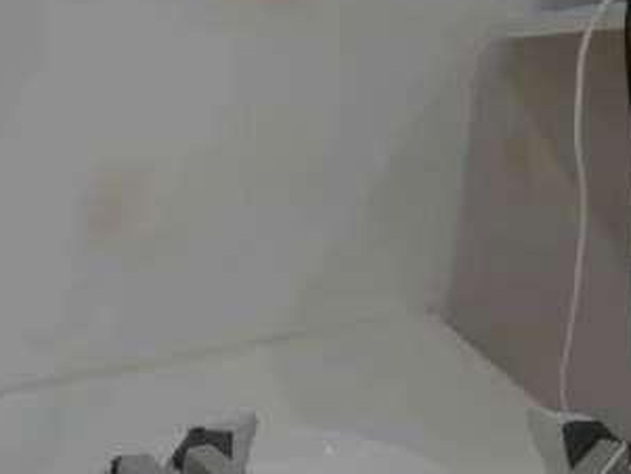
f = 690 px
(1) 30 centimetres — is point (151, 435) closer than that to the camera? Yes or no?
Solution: No
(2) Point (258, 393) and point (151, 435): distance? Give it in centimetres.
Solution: 8.8 centimetres
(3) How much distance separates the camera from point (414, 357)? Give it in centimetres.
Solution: 57.0 centimetres
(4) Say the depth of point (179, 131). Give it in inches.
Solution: 23.2 inches
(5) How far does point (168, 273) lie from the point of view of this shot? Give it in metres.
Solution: 0.608 metres
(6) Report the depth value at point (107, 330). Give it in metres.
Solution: 0.604 metres
